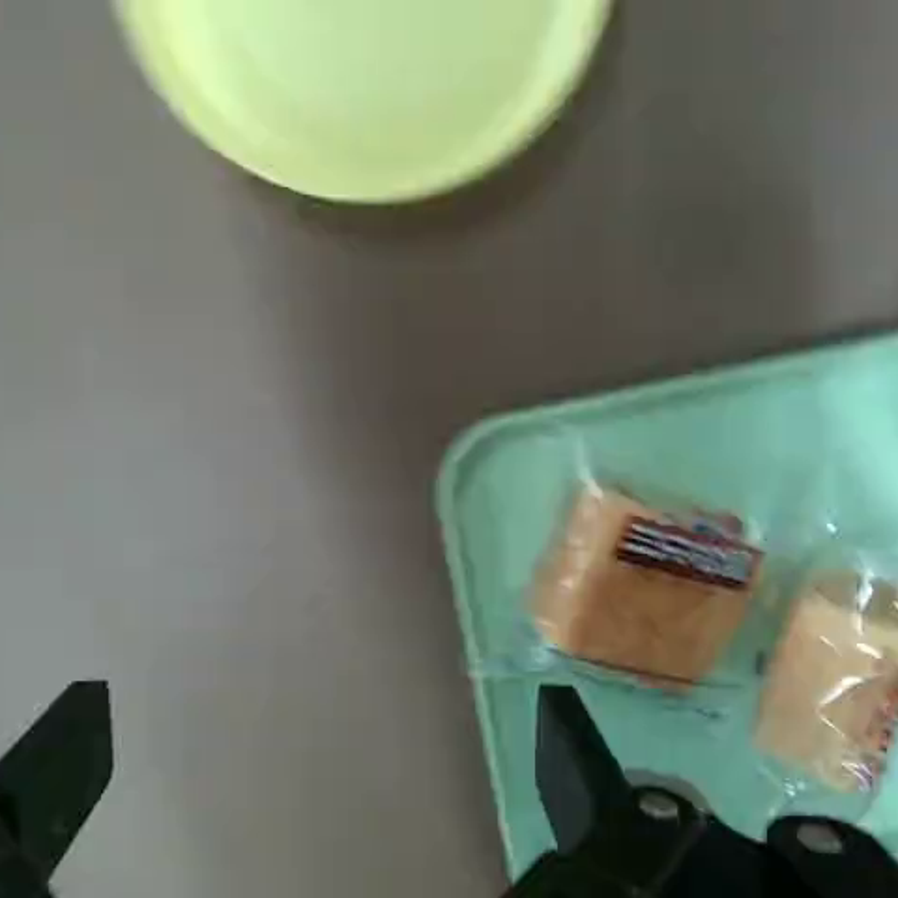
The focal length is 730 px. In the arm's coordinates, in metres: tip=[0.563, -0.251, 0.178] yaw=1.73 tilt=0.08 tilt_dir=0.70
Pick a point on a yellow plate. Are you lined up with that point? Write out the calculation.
Yellow plate: pixel (363, 85)
Where the gripper would land: (338, 495)
Gap right in the picture ≈ 0.012 m
Gap up in the picture ≈ 0.171 m
Picture right, in the arm's axes = (cos(yaw), sin(yaw)) = (cos(1.73), sin(1.73)) = (-0.159, 0.987)
Picture up, in the arm's axes = (-sin(yaw), cos(yaw)) = (-0.987, -0.159)
Move = gap right × picture right + gap up × picture up = 0.012 × (-0.159, 0.987) + 0.171 × (-0.987, -0.159) = (-0.171, -0.015) m
Target = tip + move = (0.563, -0.251) + (-0.171, -0.015) = (0.392, -0.266) m
Distance to move = √((-0.171)² + (-0.015)²) = 0.172 m
Lined up (within 0.02 m)? 0.172 ≥ 0.02, so no
